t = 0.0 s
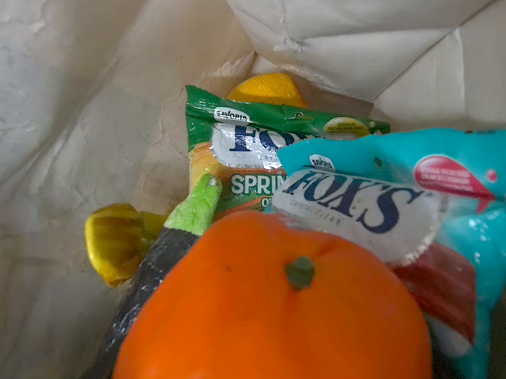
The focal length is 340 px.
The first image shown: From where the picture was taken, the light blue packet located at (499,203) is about eighty-five millimetres away.
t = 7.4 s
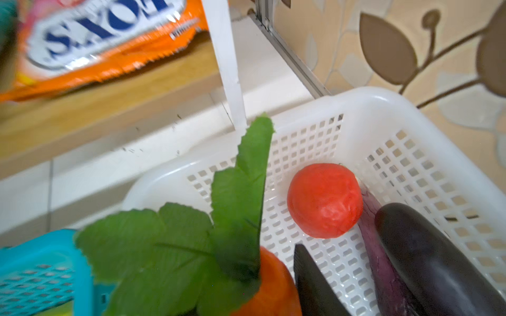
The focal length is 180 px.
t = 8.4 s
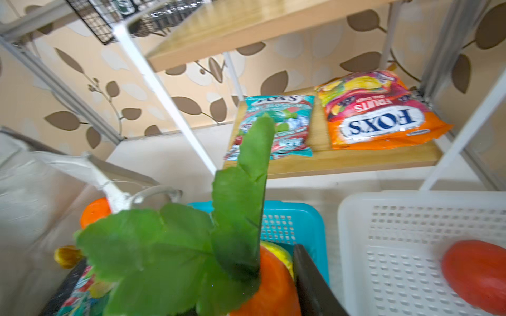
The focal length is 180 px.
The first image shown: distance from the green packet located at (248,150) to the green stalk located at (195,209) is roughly fifty millimetres
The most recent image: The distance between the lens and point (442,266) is two hundred forty-four millimetres.
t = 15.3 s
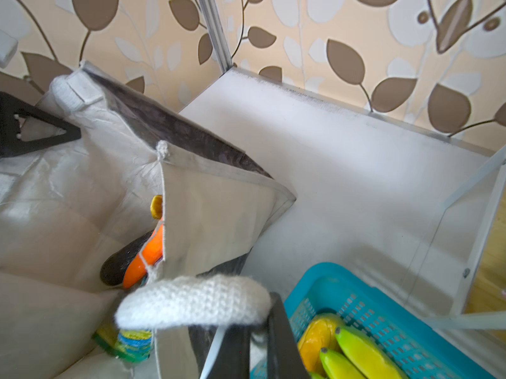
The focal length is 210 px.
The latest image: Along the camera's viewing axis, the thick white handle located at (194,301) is seventy-three millimetres out.
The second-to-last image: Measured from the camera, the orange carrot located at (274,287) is seventy-three millimetres away.
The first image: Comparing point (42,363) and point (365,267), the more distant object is point (42,363).
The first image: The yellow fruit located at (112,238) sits one hundred seventy-one millimetres from the camera.
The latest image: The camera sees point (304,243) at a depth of three hundred seventy-four millimetres.
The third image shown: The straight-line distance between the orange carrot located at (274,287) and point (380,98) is two hundred sixty-six millimetres.
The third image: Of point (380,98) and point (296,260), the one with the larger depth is point (380,98).
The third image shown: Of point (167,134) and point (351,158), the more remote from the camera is point (167,134).
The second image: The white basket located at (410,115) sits one hundred fifty-nine millimetres from the camera.
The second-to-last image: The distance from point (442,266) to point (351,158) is one hundred ninety-two millimetres.
